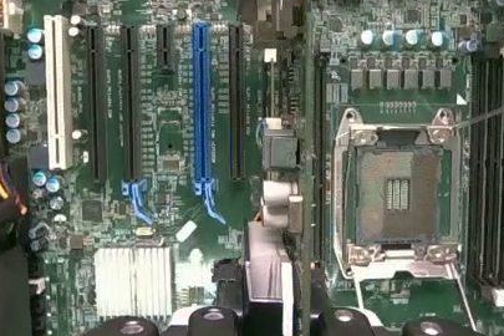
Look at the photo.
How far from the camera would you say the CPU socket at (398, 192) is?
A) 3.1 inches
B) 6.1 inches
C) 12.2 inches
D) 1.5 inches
C)
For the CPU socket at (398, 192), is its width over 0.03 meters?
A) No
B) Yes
B)
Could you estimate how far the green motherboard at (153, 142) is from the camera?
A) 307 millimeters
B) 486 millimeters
A)
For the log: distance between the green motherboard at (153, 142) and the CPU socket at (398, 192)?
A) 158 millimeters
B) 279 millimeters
A)
